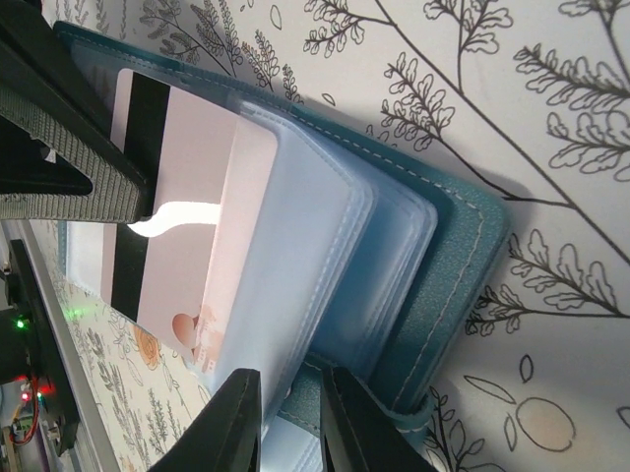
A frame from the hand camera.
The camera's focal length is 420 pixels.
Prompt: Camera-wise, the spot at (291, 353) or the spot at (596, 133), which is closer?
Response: The spot at (596, 133)

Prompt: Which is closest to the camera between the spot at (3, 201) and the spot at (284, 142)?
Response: The spot at (284, 142)

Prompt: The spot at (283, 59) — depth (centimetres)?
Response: 10.8 centimetres

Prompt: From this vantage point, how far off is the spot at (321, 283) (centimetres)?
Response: 8.8 centimetres

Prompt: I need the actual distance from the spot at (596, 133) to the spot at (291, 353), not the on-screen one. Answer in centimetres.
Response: 6.9 centimetres

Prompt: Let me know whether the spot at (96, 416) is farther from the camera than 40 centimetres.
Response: No

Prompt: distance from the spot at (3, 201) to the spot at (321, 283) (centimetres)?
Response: 10.5 centimetres

